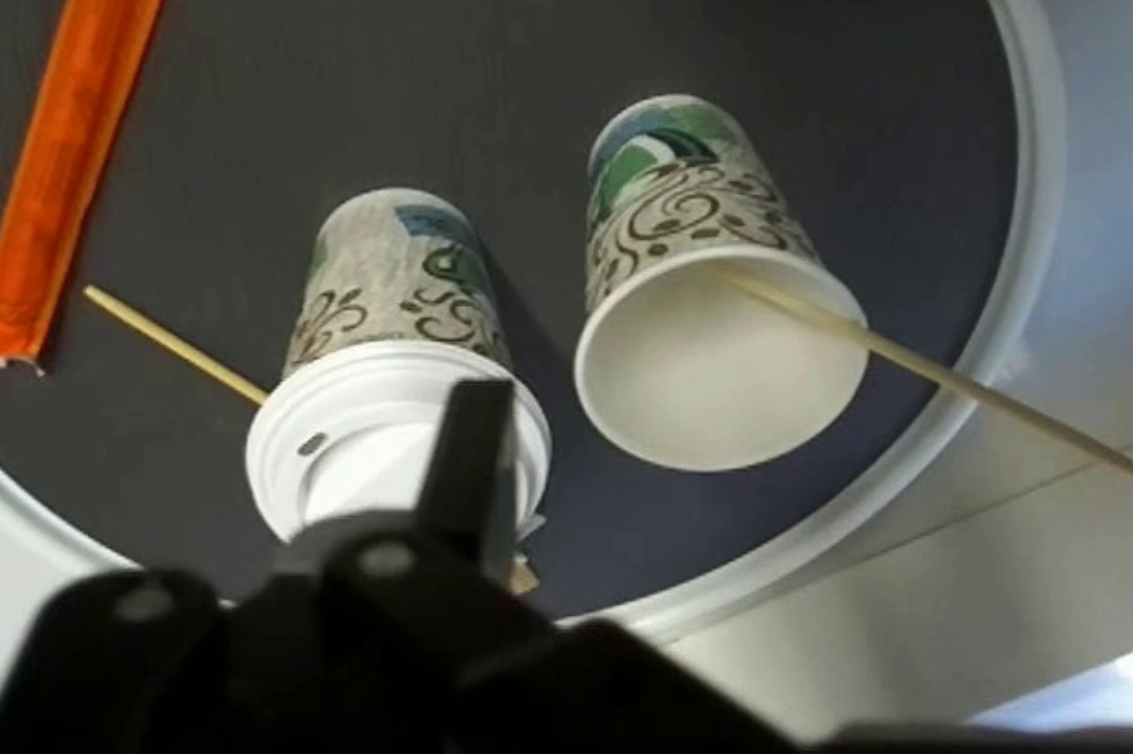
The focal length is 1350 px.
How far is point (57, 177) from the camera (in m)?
0.46
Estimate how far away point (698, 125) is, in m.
0.46
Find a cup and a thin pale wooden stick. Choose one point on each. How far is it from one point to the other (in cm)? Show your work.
Cup: at (715, 382), depth ≈ 42.8 cm
Thin pale wooden stick: at (120, 309), depth ≈ 50.2 cm
Gap across the image ≈ 21.8 cm
Depth gap = 50.2 - 42.8 = 7.4 cm
Distance = √(gap across the image² + depth gap²) = √(21.8² + 7.4²) = 23.0 cm
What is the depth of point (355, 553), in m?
0.11
